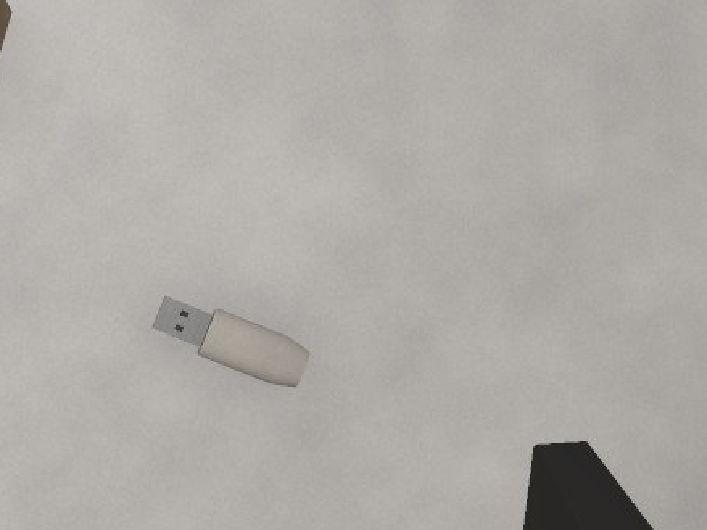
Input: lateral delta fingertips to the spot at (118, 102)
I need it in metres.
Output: Left 0.026 metres
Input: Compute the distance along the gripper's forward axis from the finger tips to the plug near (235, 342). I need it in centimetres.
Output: 6.3 centimetres
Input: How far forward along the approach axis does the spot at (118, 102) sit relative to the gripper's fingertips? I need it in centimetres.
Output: 9.6 centimetres
